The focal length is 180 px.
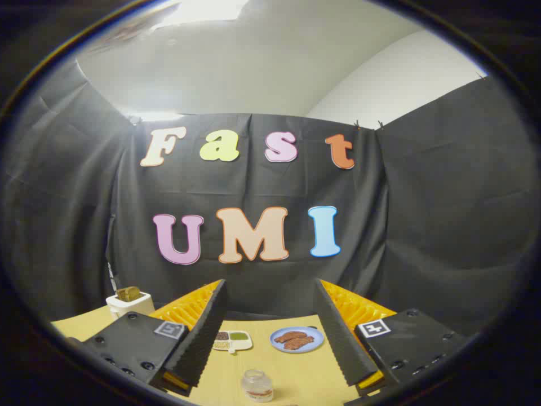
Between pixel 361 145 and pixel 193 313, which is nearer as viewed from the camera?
pixel 193 313

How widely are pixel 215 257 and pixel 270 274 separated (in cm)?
30.2

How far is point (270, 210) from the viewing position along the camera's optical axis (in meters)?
0.97

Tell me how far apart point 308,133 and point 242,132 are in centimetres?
43.5

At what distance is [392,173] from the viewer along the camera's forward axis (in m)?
0.97

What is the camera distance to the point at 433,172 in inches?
26.72

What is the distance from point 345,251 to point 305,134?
870mm

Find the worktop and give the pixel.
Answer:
[300, 372]

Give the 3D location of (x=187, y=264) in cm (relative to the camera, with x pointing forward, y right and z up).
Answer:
(88.2, -45.1, -37.8)

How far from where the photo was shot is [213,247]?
0.91 metres

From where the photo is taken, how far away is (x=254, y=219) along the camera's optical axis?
0.96 meters

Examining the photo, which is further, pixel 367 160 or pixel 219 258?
pixel 367 160

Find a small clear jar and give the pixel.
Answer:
[257, 385]

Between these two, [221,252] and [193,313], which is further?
[221,252]

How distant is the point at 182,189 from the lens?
1.01m

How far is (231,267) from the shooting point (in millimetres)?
884

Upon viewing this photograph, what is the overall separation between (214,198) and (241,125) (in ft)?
2.00

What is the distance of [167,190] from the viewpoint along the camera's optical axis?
1.01 meters

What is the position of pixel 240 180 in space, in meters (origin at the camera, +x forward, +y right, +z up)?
(1.023, -0.169, 0.144)
